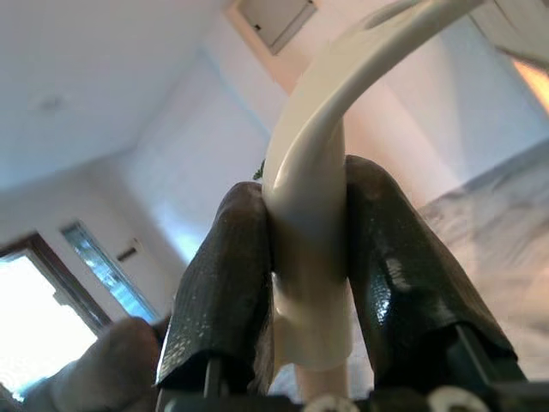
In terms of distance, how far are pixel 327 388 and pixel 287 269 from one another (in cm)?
4.6

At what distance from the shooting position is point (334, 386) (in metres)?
0.103

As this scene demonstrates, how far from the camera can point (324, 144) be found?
0.066 metres

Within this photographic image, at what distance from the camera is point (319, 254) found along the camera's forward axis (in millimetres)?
79

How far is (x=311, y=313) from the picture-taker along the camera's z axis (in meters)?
0.090

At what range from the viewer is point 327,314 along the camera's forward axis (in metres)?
0.090

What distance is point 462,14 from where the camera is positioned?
57 millimetres

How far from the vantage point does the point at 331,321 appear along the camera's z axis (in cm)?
9.2

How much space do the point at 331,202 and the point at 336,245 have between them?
0.039ft

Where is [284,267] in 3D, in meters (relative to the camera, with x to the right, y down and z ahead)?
(0.002, 0.016, 0.084)

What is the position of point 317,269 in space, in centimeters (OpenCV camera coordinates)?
(1.0, 1.7, 8.2)

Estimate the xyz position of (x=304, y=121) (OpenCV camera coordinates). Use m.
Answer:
(0.006, -0.015, 0.066)

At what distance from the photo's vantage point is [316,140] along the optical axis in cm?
6.5

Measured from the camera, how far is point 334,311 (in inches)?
3.55

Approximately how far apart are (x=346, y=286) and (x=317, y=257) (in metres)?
0.014
